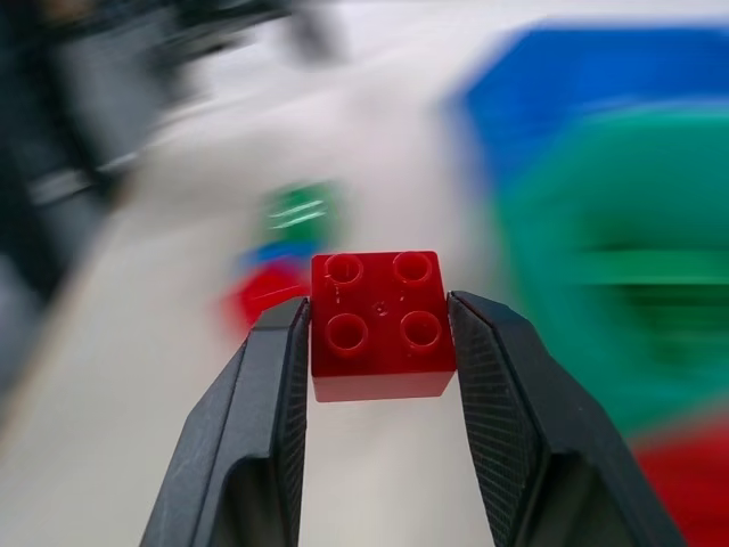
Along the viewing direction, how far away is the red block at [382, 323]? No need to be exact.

Estimated at 0.10 meters.

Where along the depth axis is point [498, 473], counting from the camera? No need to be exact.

Point [498, 473] sits about 0.07 meters away.

